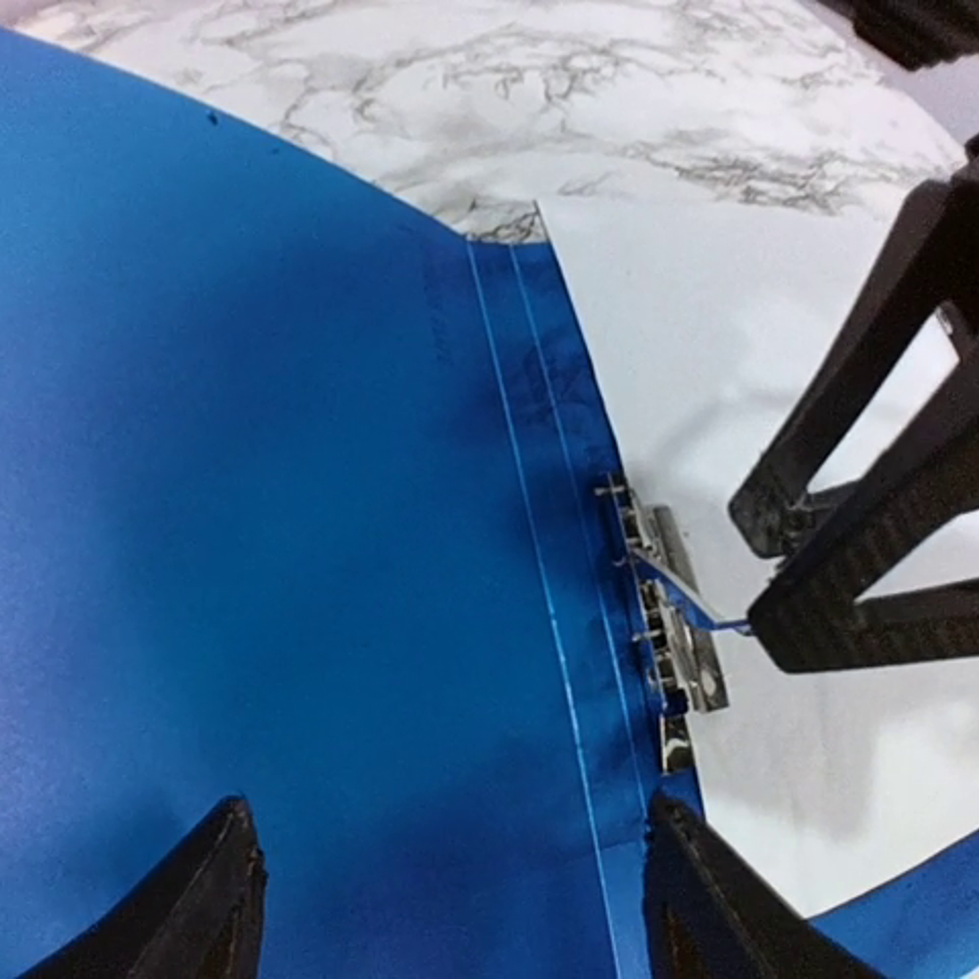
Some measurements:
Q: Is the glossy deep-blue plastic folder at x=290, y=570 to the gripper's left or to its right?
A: left
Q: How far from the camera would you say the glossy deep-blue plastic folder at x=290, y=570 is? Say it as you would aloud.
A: twenty centimetres
